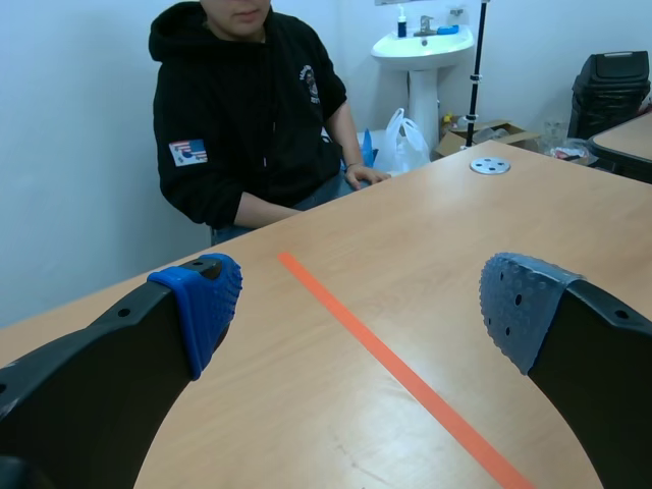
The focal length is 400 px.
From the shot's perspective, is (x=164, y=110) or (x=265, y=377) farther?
(x=164, y=110)

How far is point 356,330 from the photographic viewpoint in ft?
1.554

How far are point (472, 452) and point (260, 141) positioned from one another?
773 mm

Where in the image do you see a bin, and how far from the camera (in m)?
(611, 92), 2.208 m

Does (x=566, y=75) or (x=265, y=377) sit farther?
(x=566, y=75)

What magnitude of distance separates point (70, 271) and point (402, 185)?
2.559 ft

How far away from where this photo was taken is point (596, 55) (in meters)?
2.245

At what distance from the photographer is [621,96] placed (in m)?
2.201

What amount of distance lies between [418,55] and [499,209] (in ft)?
6.338

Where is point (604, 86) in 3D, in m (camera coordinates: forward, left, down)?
(2.207, -1.534, -0.928)

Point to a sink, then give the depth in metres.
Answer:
[423,46], 2.374 metres

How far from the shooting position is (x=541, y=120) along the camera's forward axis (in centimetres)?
262.0

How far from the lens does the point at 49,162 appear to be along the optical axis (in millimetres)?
826

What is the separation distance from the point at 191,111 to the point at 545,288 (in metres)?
0.854

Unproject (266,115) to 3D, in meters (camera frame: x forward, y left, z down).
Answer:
(0.898, 0.142, -0.307)

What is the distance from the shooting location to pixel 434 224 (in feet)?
2.128

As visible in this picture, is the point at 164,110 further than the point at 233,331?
Yes

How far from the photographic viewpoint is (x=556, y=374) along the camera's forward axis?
9.8 centimetres

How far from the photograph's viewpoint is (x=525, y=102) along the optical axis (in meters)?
2.569
